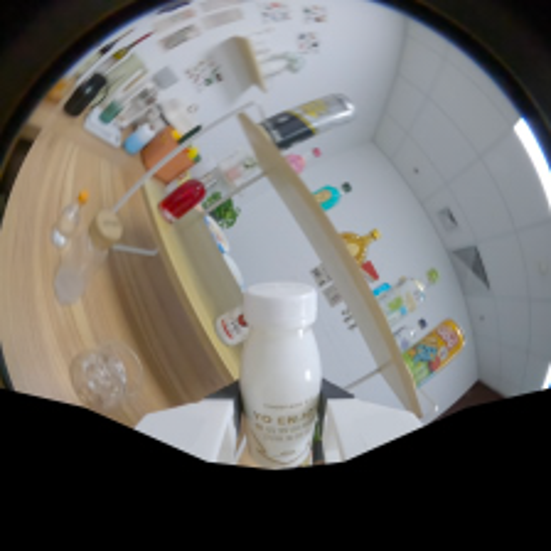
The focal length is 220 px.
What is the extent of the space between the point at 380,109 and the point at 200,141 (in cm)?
168.9

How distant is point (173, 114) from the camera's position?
57.8 cm

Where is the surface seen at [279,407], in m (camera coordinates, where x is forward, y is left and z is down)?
(0.086, -0.002, 0.060)

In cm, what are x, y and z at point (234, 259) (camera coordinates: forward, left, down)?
(214.6, 41.2, -17.7)

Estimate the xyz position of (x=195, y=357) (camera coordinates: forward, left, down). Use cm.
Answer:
(41.1, 16.9, 17.2)

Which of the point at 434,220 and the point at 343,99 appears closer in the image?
the point at 343,99

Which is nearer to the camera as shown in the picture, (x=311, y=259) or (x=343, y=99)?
(x=343, y=99)

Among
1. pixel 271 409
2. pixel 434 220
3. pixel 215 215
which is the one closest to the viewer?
pixel 271 409

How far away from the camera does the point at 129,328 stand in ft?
0.933

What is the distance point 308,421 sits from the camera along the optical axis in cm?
9.4

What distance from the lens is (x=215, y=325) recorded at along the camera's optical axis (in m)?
0.241

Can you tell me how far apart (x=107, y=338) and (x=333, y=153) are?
238.8 cm

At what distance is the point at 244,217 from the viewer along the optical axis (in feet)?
7.015

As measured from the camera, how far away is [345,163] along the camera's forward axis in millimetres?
2010

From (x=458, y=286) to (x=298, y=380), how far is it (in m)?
2.716

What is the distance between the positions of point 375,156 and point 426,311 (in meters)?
1.808

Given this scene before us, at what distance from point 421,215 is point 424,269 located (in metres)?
0.600

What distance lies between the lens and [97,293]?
24.6 centimetres

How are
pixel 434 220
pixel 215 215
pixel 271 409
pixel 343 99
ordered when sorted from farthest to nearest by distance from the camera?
pixel 434 220
pixel 215 215
pixel 343 99
pixel 271 409

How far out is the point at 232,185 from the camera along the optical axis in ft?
5.039

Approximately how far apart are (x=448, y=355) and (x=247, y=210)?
2167mm

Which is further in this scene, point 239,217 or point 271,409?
point 239,217

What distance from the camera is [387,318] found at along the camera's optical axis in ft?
0.675
